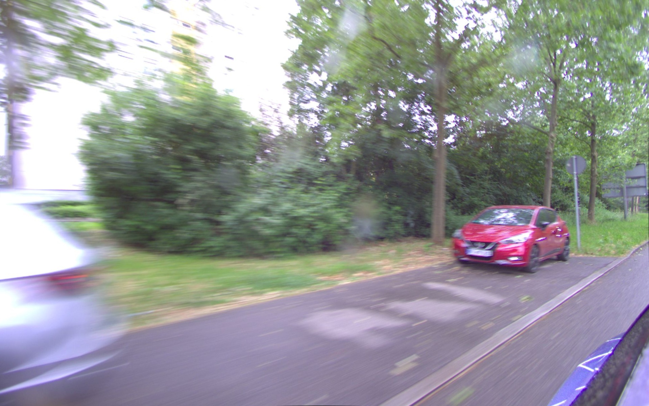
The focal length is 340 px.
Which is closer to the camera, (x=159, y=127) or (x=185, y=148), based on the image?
(x=185, y=148)

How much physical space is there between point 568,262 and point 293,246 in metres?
7.13

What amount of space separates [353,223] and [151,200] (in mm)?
6486

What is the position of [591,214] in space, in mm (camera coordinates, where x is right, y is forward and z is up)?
(18780, 23268, -1019)

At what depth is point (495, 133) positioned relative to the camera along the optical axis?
2493 cm

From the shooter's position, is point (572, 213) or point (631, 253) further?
point (572, 213)

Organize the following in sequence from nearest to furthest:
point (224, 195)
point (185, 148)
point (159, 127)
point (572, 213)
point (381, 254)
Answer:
point (381, 254), point (185, 148), point (159, 127), point (224, 195), point (572, 213)

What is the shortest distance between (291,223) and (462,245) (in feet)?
15.4

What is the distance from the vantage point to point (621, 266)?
7988mm

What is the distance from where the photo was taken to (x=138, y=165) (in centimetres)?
896

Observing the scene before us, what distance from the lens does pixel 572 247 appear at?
10.6 meters

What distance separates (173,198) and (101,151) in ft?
7.32

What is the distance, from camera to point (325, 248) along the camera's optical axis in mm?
11062

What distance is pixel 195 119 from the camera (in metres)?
10.0

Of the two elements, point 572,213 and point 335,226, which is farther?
point 572,213

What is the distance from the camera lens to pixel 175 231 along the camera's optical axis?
30.9 ft

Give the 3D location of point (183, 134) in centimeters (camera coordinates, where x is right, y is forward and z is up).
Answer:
(-418, 1023, 189)

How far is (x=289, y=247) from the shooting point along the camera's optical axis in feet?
31.0

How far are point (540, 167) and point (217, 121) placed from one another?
25566mm

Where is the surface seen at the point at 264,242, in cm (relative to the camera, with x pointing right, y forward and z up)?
(-149, 904, -111)

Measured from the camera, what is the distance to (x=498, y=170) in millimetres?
25261

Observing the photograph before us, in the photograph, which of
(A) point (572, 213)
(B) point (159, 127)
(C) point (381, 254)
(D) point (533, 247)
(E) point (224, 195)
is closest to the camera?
(D) point (533, 247)

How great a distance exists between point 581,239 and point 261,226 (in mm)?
10747
